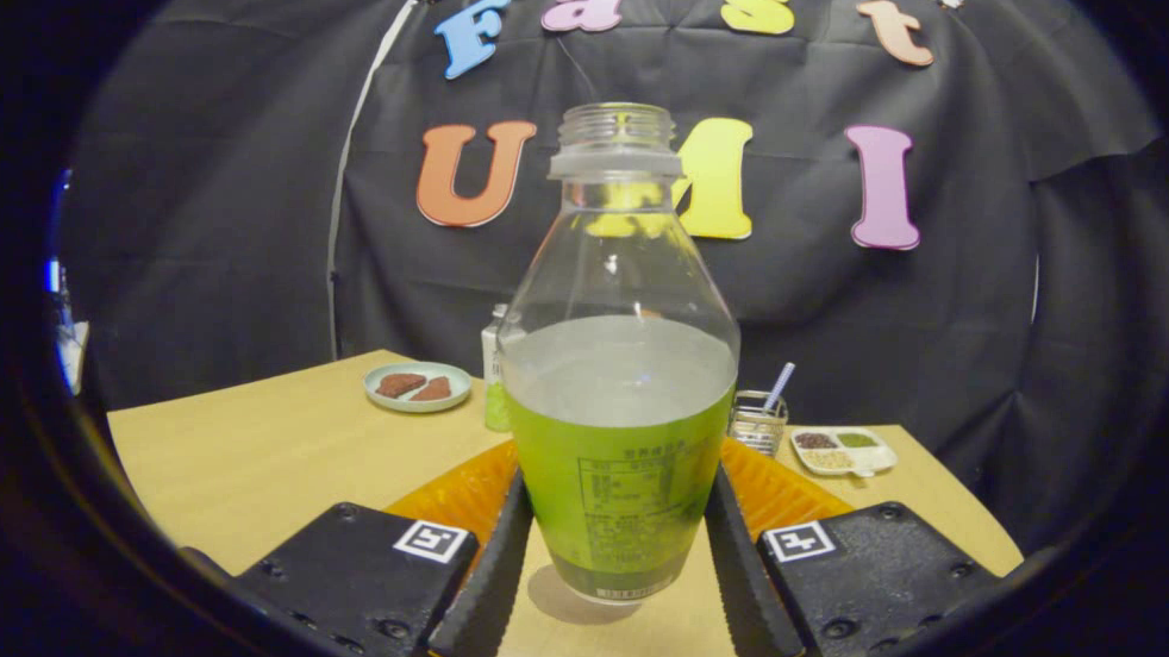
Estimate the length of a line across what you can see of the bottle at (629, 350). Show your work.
Actual size ≈ 6.2 cm
Edges: (501, 366), (738, 338)
Apparent size = √((738 - 501)² + (366 - 338)²) = 239 px
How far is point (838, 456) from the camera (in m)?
0.421
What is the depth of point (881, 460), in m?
0.389
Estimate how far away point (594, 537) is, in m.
0.091
